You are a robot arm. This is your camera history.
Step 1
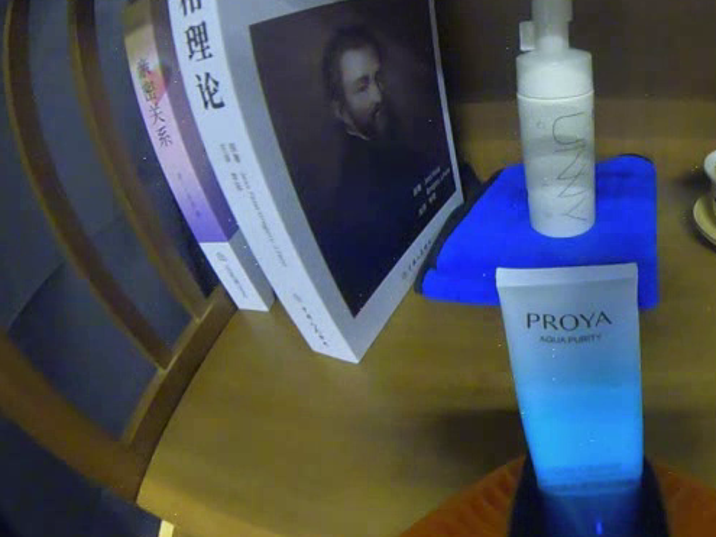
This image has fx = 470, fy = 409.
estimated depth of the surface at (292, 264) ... 219 mm
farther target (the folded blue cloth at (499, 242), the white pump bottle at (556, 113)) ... the folded blue cloth
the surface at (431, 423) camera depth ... 214 mm
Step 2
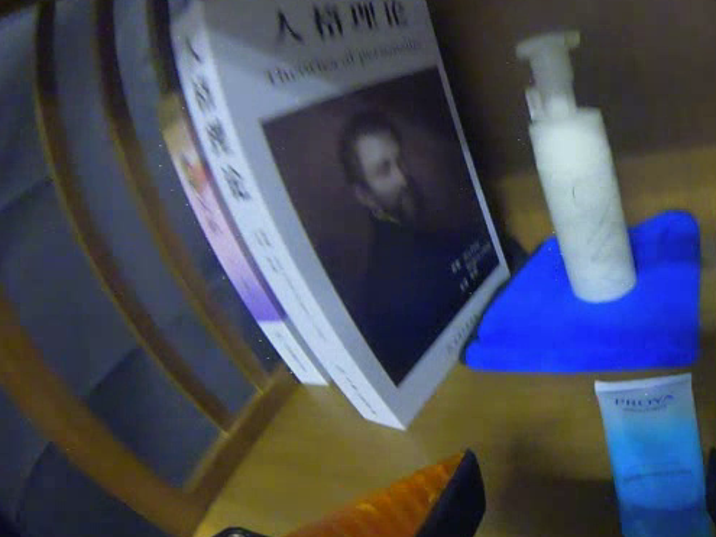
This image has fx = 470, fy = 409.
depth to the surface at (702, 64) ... 228 mm
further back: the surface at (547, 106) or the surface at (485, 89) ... the surface at (485, 89)
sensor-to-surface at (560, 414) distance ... 212 mm
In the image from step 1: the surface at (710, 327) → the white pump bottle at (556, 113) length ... 156 mm
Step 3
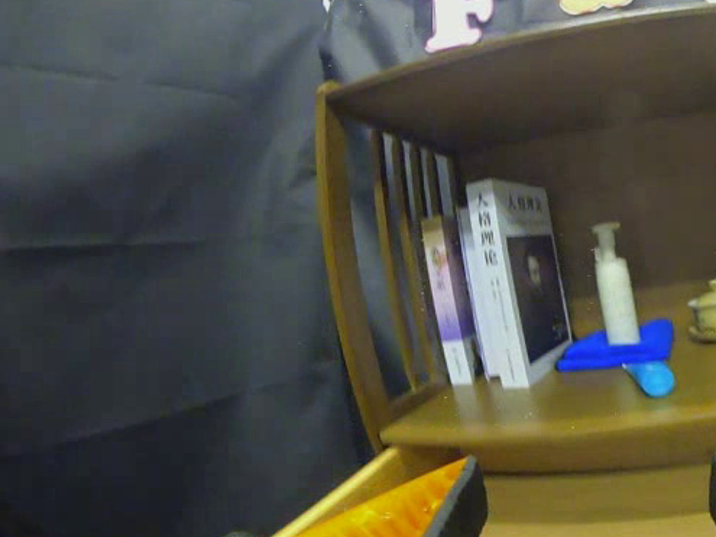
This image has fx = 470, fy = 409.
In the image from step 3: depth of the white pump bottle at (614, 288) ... 520 mm
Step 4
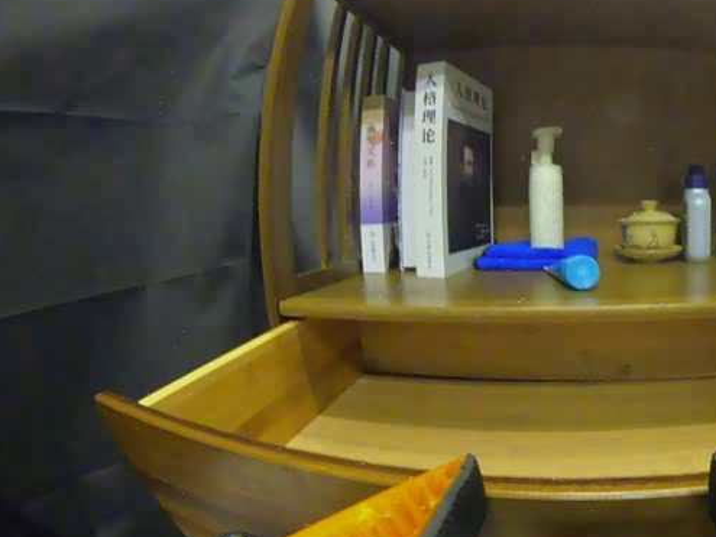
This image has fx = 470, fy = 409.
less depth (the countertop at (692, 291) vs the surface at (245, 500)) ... the surface at (245, 500)
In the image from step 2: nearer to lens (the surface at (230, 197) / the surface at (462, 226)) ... the surface at (230, 197)
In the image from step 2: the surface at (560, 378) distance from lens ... 234 mm
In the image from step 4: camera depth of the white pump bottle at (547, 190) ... 539 mm
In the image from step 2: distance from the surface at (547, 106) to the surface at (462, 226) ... 108 mm
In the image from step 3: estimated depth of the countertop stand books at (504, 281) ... 499 mm
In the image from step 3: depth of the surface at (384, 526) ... 110 mm
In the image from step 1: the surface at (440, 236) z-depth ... 314 mm
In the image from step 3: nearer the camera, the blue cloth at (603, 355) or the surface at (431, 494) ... the surface at (431, 494)
